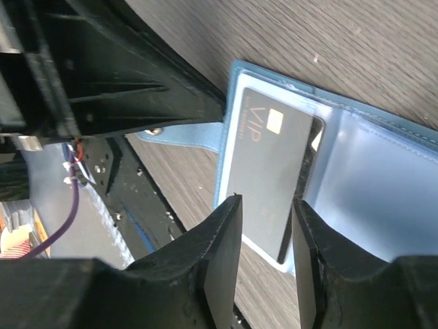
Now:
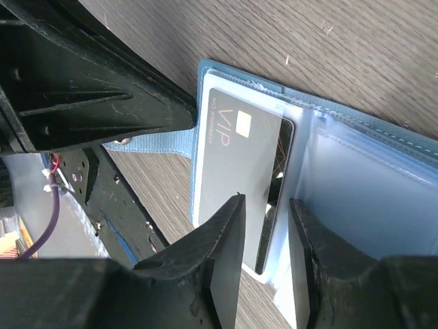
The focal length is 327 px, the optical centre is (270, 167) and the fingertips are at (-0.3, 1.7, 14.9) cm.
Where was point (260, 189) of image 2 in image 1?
[286, 182]
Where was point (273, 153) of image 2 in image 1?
[302, 148]
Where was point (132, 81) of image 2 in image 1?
[170, 74]
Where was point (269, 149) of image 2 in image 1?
[298, 144]
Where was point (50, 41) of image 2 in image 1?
[104, 35]
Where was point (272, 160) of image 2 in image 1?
[300, 155]
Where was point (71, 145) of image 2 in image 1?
[111, 132]
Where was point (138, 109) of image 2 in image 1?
[172, 101]
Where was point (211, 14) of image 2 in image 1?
[244, 15]
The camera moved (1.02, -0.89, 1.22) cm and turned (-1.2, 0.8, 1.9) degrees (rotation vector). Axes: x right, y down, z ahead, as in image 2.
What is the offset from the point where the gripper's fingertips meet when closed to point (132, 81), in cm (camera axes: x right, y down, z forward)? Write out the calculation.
Same point in image 1: (170, 74)
Lens distortion: small
With the camera's turn undone = (170, 74) rotated by (1.2, -0.8, -1.9) degrees = (161, 70)
Parallax in x = 161 - 132 = 29 px
Pixels from centre = 161 - 270 = -109 px
Depth = (focal length × move right - pixels from centre × move ahead) / parallax = (327 × 1.02 - (-109) × 1.22) / 29 = (333.54 - (-132.98)) / 29 = 466.52 / 29 = 16.1 cm
Right of the camera = (x - centre x) × depth / focal length = (132 - 270) × 16.1 / 327 = -6.8 cm
Down from the camera = (y - centre y) × depth / focal length = (81 - 167) × 16.1 / 327 = -4.2 cm
Offset = (right, down, depth) - fingertips = (-6.8, -4.2, 16.1) - (-0.3, 1.7, 14.9) = (-6.5, -5.9, 1.2) cm
Between the fingers? no
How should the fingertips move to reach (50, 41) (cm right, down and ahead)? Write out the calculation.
Same point in image 1: (104, 35)
Lens distortion: small
With the camera's turn undone = (104, 35) rotated by (1.2, -0.8, -1.9) degrees = (92, 32)
Parallax in x = 92 - 50 = 42 px
Pixels from centre = 92 - 270 = -178 px
Depth = (focal length × move right - pixels from centre × move ahead) / parallax = (327 × 1.02 - (-178) × 1.22) / 42 = (333.54 - (-217.16)) / 42 = 550.7 / 42 = 13.1 cm
Right of the camera ≈ -8.9 cm
Down from the camera ≈ -5.2 cm
Offset = (right, down, depth) - fingertips = (-8.9, -5.2, 13.1) - (-0.3, 1.7, 14.9) = (-8.6, -6.9, -1.8) cm
Between the fingers? no
